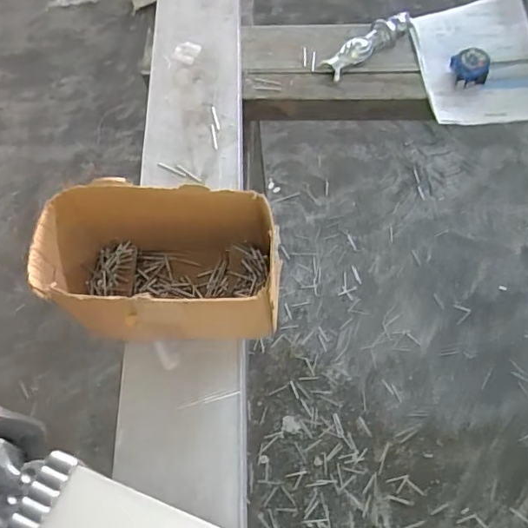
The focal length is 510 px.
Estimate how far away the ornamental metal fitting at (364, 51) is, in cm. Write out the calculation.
Edge pixels: (332, 70), (409, 14)
Physical size ≈ 17.5 cm
Size in the image = √((409 − 332)² + (70 − 14)²) = 95 px
Depth = focal length × physical size / size in the image = 510 × 17.5 / 95 = 93.9 cm
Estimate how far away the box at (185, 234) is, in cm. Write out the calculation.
Edge pixels: (28, 253), (281, 270)
Physical size ≈ 30.2 cm
Size in the image = √((281 − 28)² + (270 − 253)²) = 254 px
Depth = focal length × physical size / size in the image = 510 × 30.2 / 254 = 60.6 cm
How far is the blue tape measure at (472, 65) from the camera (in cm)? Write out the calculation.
Edge pixels: (449, 65), (490, 65)
Physical size ≈ 7.2 cm
Size in the image = 490 − 449 = 41 px
Depth = focal length × physical size / size in the image = 510 × 7.2 / 41 = 89.6 cm
